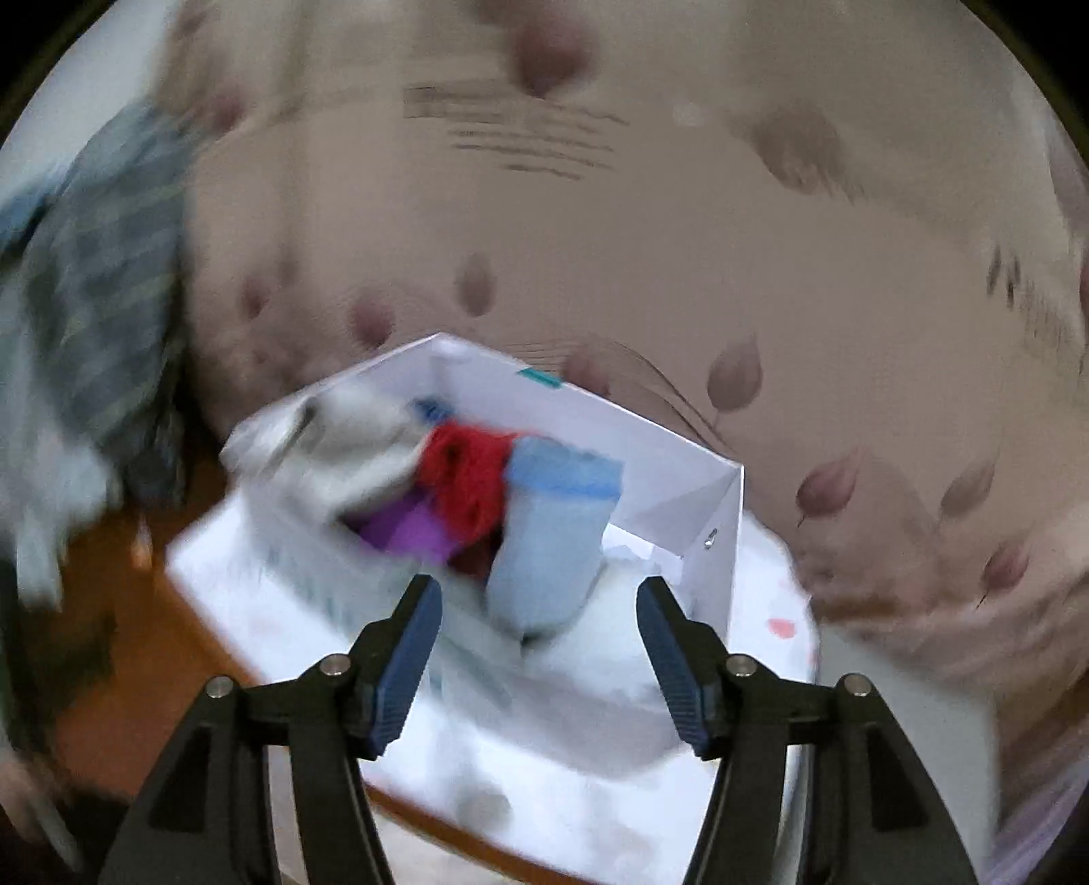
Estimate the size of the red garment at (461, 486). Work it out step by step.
Actual size ≈ 6.0 cm
Endpoints: (454, 536), (470, 426)
Size in the image = √((470 - 454)² + (536 - 426)²) = 111 px
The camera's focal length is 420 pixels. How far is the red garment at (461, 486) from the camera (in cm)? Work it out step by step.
Depth = focal length × actual size / size in the image = 420 × 6.0 / 111 = 22.7 cm
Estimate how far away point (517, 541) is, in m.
0.20
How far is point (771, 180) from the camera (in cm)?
23.9
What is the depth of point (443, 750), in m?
0.20
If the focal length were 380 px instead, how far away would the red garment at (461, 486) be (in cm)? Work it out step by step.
Depth = focal length × actual size / size in the image = 380 × 6.0 / 111 = 20.5 cm
